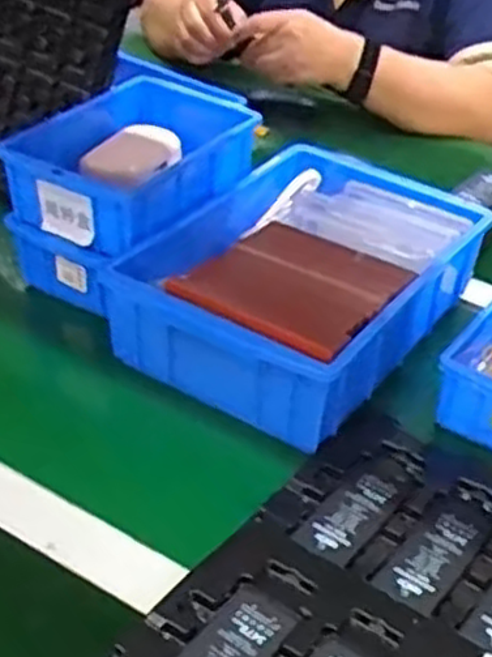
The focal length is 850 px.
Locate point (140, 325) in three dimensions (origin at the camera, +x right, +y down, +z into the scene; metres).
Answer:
(-0.080, 0.001, 0.658)

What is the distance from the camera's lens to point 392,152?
1136mm

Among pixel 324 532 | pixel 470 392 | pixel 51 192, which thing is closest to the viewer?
pixel 324 532

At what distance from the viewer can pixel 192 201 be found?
0.747m

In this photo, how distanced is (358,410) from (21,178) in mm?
332

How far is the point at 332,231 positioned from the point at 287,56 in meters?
0.383

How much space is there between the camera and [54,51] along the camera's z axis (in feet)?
2.868

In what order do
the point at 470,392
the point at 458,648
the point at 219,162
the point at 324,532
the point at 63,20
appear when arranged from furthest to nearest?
the point at 63,20
the point at 219,162
the point at 470,392
the point at 324,532
the point at 458,648

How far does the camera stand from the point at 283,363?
58.8 centimetres

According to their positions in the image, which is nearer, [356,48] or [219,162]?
[219,162]

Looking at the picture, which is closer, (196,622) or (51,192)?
(196,622)

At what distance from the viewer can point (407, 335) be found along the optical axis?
705 millimetres

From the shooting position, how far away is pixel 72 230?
2.352ft

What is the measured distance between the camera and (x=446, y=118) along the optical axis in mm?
1119

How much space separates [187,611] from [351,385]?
21.9cm

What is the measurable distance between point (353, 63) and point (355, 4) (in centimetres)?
20.3

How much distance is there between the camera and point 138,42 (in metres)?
1.264

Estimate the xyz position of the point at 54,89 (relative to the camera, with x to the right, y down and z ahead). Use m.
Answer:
(-0.182, -0.220, 0.879)

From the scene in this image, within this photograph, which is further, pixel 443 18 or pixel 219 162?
pixel 443 18

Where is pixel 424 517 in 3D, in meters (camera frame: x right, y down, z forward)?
(0.123, 0.130, 0.566)

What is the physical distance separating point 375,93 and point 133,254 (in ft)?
1.725

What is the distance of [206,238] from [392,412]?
22.3 cm

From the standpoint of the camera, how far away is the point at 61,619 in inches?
19.80
